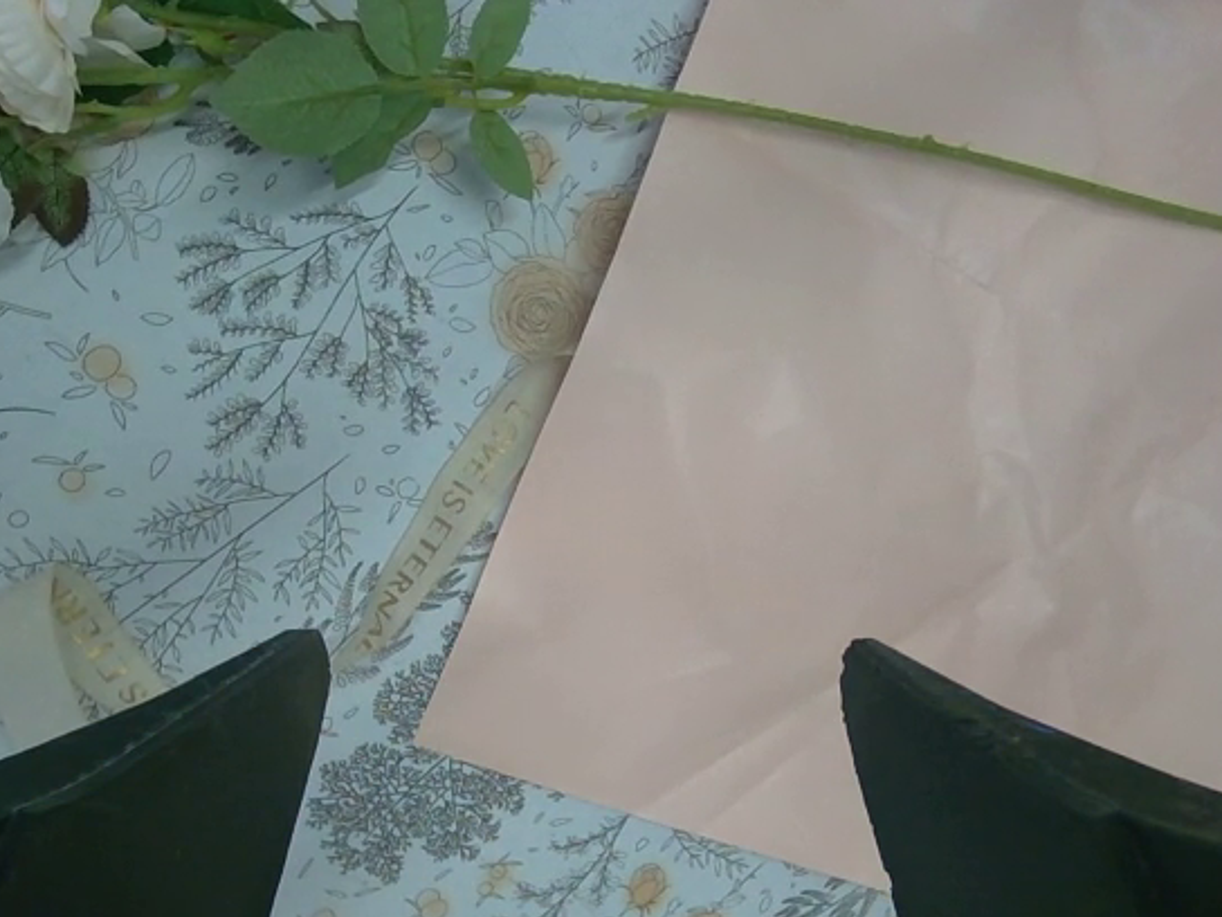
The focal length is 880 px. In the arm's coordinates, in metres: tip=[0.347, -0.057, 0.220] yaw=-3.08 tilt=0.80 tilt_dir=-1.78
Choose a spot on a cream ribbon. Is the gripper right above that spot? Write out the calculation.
Cream ribbon: at (55, 650)
Where the gripper would land: (453, 536)
Gap right in the image ≈ -0.135 m
Gap up in the image ≈ -0.034 m
Image right, in the arm's axes = (cos(yaw), sin(yaw)) = (cos(-3.08), sin(-3.08)) = (-0.998, -0.062)
Image up, in the arm's axes = (-sin(yaw), cos(yaw)) = (0.062, -0.998)
Move = gap right × image right + gap up × image up = -0.135 × (-0.998, -0.062) + (-0.034) × (0.062, -0.998) = (0.133, 0.042) m
Target = tip + move = (0.347, -0.057) + (0.133, 0.042) = (0.480, -0.015) m
Distance to move = √(0.133² + 0.042²) = 0.139 m
Lined up (within 0.02 m)? 0.139 ≥ 0.02, so no
